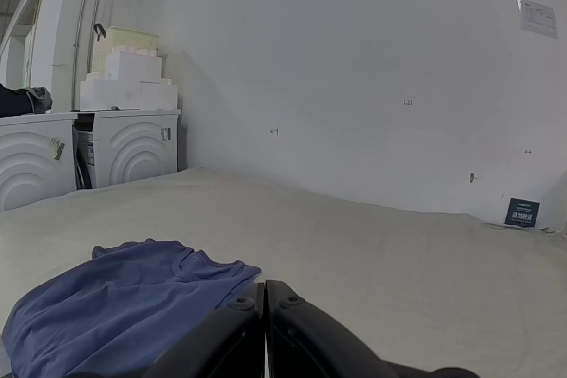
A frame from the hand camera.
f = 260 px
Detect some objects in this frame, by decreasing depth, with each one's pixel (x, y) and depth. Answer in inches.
white foam box: [163, 95], 56.4 in
white washing machine: [116, 147], 45.1 in
white foam box: [121, 64], 44.4 in
white foam box: [96, 94], 40.4 in

